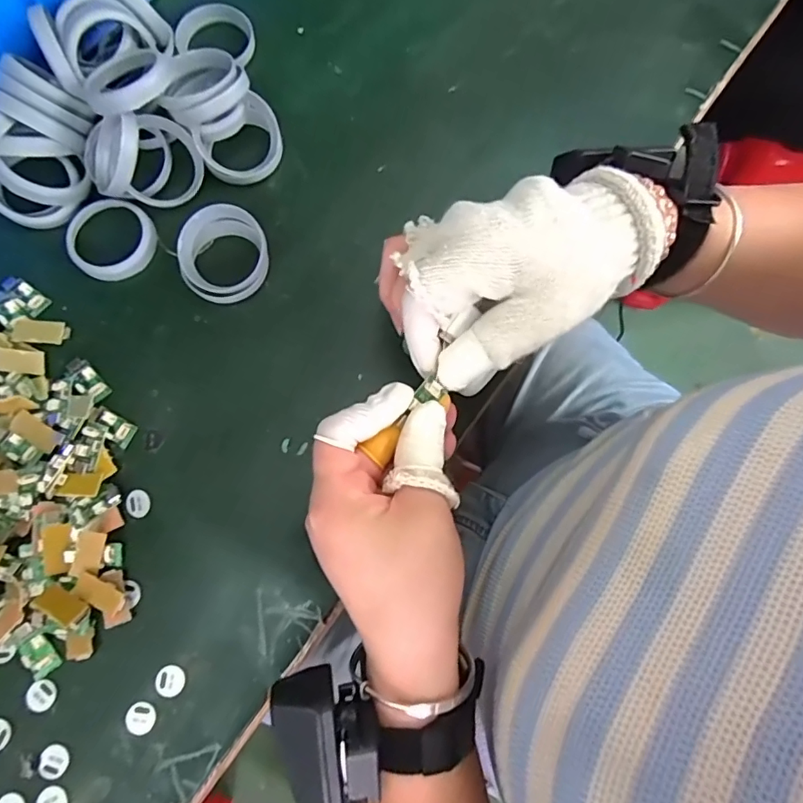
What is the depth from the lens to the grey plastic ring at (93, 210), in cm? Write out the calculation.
Edges: (65, 239), (158, 239)
True span across the line of sight ≈ 6.6 cm
Span in the image = 158 - 65 = 93 px
Focal length ≈ 510 px
Depth = focal length * true span / span in the image = 510 * 6.6 / 93 = 36.2 cm
